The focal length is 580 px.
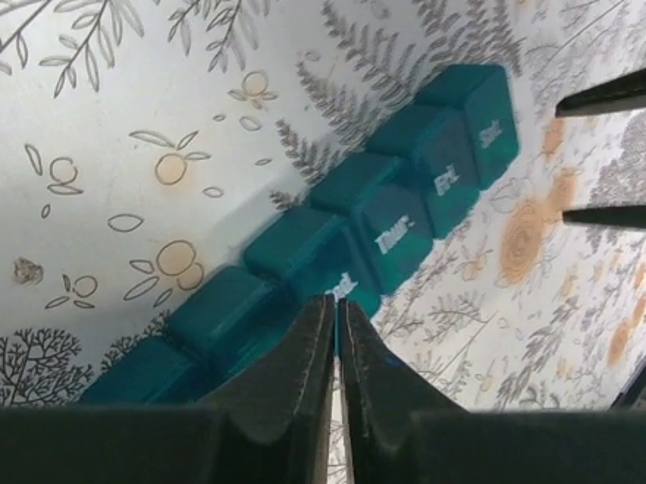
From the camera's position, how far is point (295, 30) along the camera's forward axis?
164 millimetres

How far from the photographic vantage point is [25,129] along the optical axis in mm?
123

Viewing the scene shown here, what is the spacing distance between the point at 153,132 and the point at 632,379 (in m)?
0.503

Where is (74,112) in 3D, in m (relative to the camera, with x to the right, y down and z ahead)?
(-0.055, -0.029, 0.129)

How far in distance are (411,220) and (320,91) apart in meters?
0.049

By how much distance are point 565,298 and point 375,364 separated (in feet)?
0.949

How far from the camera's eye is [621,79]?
168 mm

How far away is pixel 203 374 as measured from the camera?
0.145 m

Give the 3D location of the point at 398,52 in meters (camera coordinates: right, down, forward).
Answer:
(0.026, -0.065, 0.195)

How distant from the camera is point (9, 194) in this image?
124 millimetres

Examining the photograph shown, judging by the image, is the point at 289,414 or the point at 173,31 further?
the point at 173,31

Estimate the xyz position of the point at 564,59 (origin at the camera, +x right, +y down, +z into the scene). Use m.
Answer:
(0.118, -0.089, 0.275)

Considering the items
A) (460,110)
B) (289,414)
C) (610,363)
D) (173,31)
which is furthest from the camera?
(610,363)

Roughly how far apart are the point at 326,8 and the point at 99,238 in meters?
0.092

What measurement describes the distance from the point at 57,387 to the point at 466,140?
143 millimetres

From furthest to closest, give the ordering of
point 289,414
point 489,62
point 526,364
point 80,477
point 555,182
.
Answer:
point 526,364
point 555,182
point 489,62
point 289,414
point 80,477

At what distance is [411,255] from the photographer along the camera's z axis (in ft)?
0.616

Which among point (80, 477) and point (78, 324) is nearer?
point (80, 477)

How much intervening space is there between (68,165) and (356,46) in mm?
95

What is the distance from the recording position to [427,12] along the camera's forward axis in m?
0.200

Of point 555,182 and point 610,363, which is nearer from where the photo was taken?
point 555,182

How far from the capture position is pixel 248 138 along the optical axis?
162mm

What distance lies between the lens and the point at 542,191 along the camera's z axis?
0.293 m
